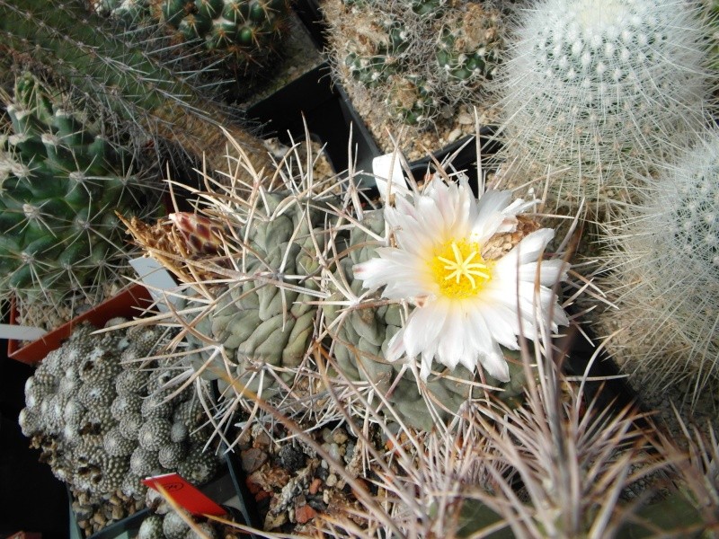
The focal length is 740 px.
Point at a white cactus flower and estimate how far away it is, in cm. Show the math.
Position in the image: (462, 277)
Endpoints: (399, 194), (509, 377)
Size in pixels = √((509 − 399)² + (377 − 194)²) = 214 px
Physical size ≈ 5.6 cm
Depth = focal length × physical size ÷ size in pixels = 740 × 5.6 ÷ 214 = 19.4 cm
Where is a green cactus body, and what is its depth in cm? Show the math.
Position in the image: (377, 338)
Endpoints: (339, 264), (443, 419)
Size in pixels = √((443 − 339)² + (419 − 264)²) = 187 px
Physical size ≈ 5.3 cm
Depth = focal length × physical size ÷ size in pixels = 740 × 5.3 ÷ 187 = 21.0 cm
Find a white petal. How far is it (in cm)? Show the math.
Position in the image: (452, 339)
Endpoints: (447, 366), (457, 309)
Size in pixels = √((457 − 447)² + (366 − 309)²) = 58 px
Physical size ≈ 1.5 cm
Depth = focal length × physical size ÷ size in pixels = 740 × 1.5 ÷ 58 = 19.1 cm
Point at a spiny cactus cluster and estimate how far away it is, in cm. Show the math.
Position in the image: (304, 302)
Endpoints: (177, 234), (509, 396)
Size in pixels = √((509 − 177)² + (396 − 234)²) = 369 px
Physical size ≈ 11.3 cm
Depth = focal length × physical size ÷ size in pixels = 740 × 11.3 ÷ 369 = 22.7 cm
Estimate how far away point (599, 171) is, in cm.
27.6
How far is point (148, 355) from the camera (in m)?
0.302
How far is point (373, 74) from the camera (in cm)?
32.3
